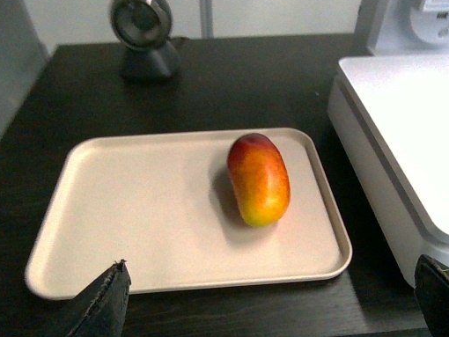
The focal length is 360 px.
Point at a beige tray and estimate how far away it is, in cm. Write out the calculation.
Pixel: (147, 201)
Edges: (44, 221), (333, 199)
Apparent span = sqrt((333 - 44)**2 + (221 - 199)**2) = 290 px
Physical span ~ 30.1 cm
Distance from the camera = focal length * physical span / apparent span = 360 * 30.1 / 290 = 37.4 cm
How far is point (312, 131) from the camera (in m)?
0.48
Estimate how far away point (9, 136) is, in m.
0.48
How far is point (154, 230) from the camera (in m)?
0.36
